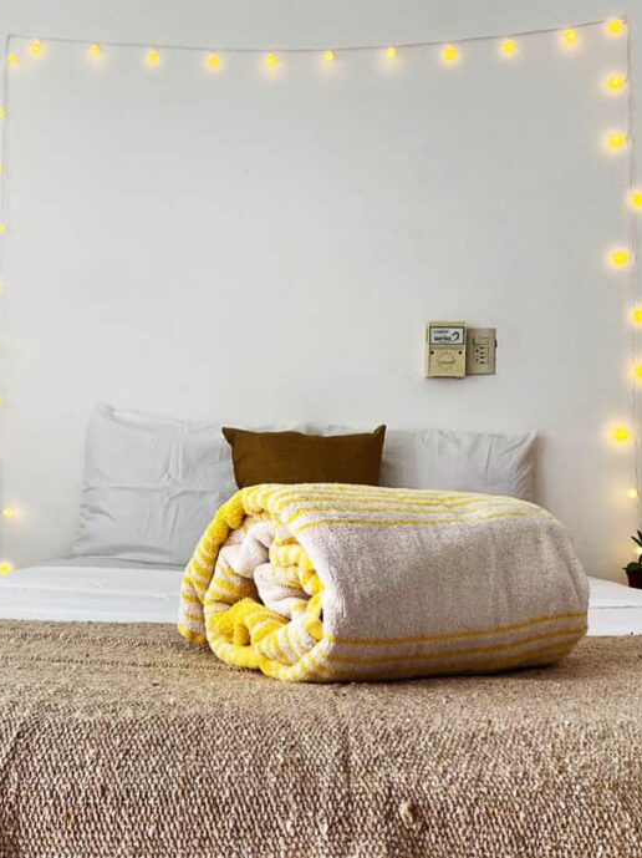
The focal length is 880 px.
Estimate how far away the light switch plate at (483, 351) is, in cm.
239.3
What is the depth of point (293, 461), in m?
2.100
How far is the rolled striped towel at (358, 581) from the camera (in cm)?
80.0
